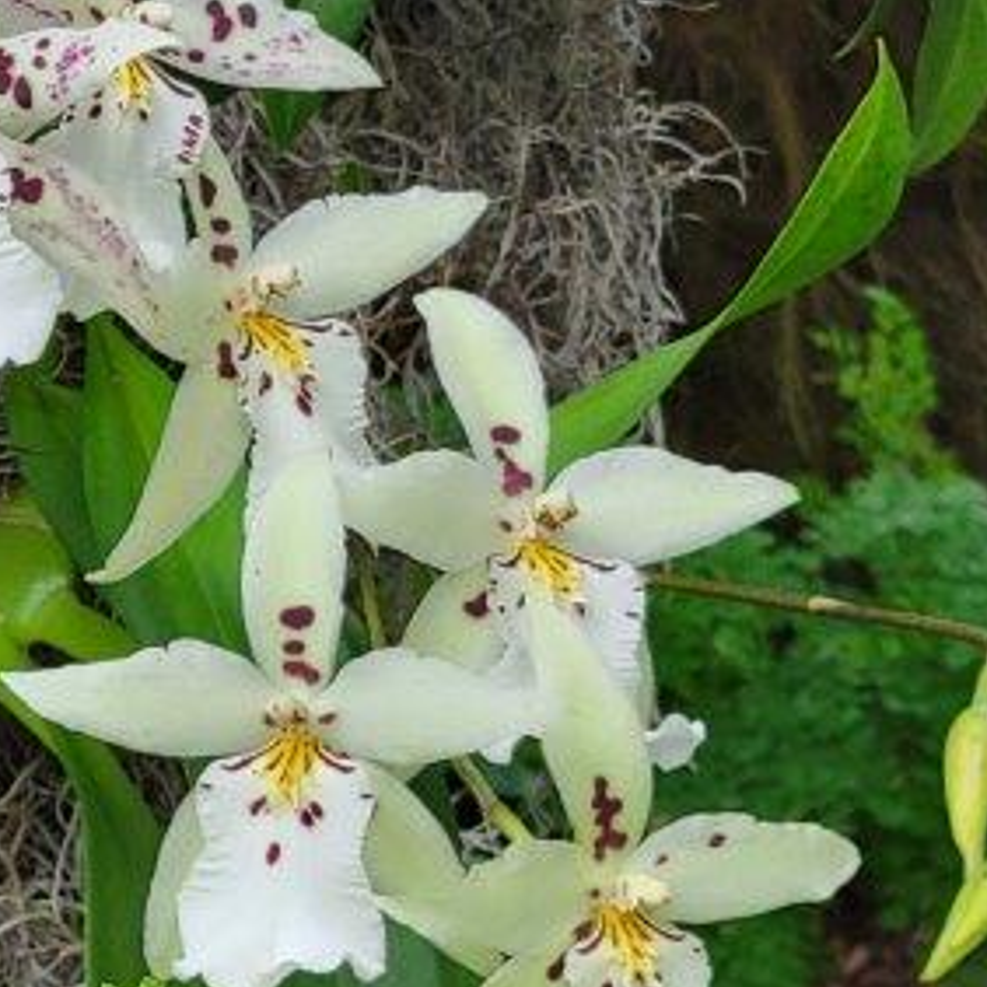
What's the range from the camera to pixel (1, 600)? Report lengths in inches.
Depth: 32.7 inches.
Range to the orchid flower cluster? Report lengths in inches.
Estimated at 28.9 inches.
How far does the white orchid flower at (603, 918) lie from the point of view of this shot? Report lengths in inches.
Roughly 28.6 inches from the viewpoint.
Let me know the depth of pixel (621, 943). Report lengths in inches.
Depth: 28.5 inches.
Could you check if the long narrow leaf at (775, 274) is closer to the camera than 63 inches?
yes
What's the camera's distance to pixel (572, 915)? Report lengths in inches.
Roughly 28.5 inches.
How far off is pixel (397, 841) from whoever took this picture? Report lengths in inches.
28.3 inches.
